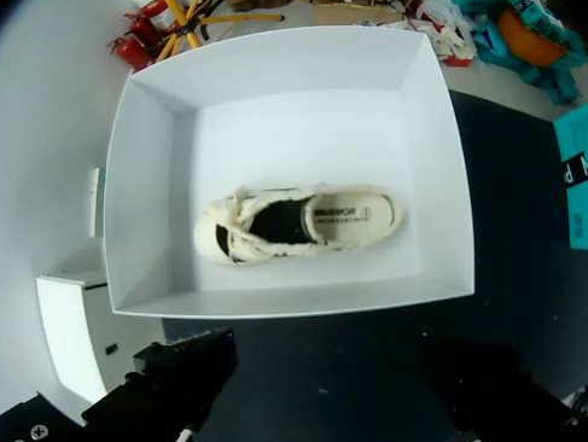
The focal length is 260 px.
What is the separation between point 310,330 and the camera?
332mm

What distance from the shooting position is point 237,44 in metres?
0.241

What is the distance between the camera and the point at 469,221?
0.620 ft

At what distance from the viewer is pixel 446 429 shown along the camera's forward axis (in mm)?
284

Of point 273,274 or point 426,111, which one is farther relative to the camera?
point 273,274

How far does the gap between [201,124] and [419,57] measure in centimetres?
33.1

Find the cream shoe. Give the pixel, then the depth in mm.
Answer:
[301, 222], 267 mm

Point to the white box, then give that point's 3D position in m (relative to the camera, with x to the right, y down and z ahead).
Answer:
[149, 188], at (-0.206, -0.049, 0.319)

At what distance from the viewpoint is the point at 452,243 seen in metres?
0.224

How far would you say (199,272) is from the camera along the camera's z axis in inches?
14.00

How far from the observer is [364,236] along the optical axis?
306mm

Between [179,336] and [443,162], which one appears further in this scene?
[179,336]

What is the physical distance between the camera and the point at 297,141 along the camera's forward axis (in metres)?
0.354

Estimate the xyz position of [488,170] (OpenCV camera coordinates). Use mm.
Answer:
(308, -90, 320)

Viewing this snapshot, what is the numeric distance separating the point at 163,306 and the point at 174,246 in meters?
0.127

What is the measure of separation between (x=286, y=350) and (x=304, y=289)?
10.6 centimetres

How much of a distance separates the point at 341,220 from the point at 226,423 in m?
0.399

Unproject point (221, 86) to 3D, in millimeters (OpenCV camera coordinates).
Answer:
(-110, -197, 327)
